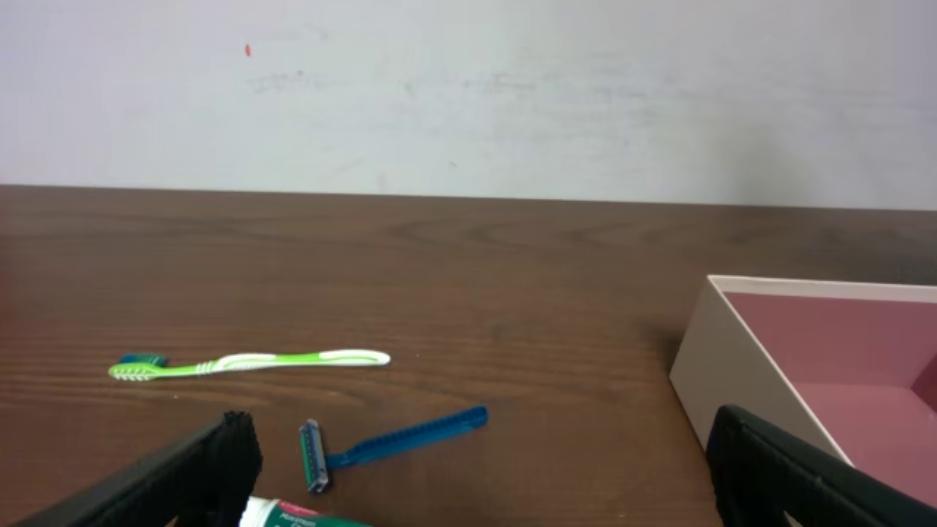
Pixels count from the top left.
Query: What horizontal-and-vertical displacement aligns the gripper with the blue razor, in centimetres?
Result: left by 5; down by 15
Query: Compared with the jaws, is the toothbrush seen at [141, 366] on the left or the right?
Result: left
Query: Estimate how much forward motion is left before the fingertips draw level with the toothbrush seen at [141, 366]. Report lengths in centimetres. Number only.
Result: 19
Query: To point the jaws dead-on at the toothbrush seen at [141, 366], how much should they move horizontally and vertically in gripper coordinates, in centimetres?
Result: left by 23; down by 14
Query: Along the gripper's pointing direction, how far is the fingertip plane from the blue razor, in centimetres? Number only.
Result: 14
